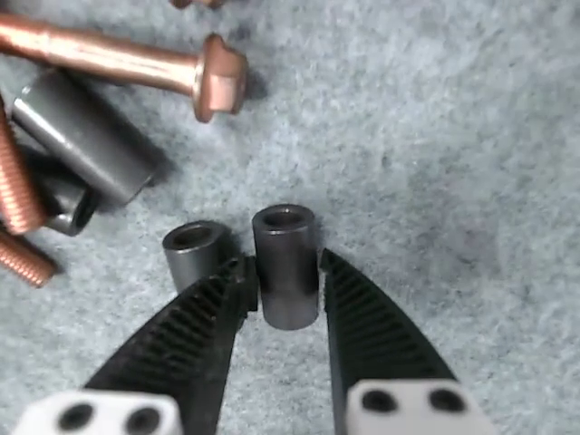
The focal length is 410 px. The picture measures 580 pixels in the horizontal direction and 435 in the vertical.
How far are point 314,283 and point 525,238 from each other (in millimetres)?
63

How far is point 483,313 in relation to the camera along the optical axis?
5.28 inches

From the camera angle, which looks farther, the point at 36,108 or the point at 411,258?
the point at 411,258

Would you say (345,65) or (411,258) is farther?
(411,258)

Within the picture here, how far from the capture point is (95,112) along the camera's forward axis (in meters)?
0.101

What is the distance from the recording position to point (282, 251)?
108mm

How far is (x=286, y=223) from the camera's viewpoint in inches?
4.64

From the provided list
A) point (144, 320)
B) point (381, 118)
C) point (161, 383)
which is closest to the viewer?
point (161, 383)

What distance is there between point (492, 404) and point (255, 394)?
0.289 feet

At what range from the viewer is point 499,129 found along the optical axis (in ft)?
0.352

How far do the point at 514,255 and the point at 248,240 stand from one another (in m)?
0.080

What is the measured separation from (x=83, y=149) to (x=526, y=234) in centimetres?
12.3

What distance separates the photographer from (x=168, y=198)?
0.121 m

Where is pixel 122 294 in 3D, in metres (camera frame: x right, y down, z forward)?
(-0.054, 0.027, 0.137)

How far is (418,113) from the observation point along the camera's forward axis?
4.20 inches

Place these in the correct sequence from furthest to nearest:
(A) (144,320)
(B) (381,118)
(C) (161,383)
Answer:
(A) (144,320)
(B) (381,118)
(C) (161,383)

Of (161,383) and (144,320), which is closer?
(161,383)

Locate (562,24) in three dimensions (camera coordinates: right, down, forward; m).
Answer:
(0.065, -0.044, 0.096)

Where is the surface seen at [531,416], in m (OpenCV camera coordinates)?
(0.093, 0.077, 0.155)

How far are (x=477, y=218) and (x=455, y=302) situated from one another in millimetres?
30

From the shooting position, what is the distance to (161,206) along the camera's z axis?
0.122 meters

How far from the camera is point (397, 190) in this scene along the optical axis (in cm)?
11.7

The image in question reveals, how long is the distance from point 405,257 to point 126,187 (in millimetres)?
83
